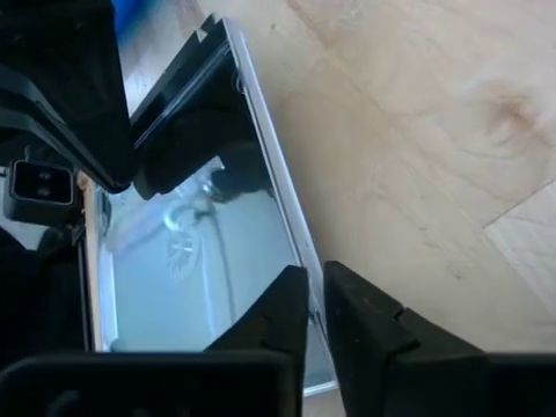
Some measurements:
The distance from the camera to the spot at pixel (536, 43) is 10 centimetres.
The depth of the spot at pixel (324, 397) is 13 centimetres.
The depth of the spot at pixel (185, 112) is 20 centimetres.
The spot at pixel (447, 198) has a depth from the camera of 11 centimetres.
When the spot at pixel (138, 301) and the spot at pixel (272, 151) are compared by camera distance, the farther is the spot at pixel (138, 301).
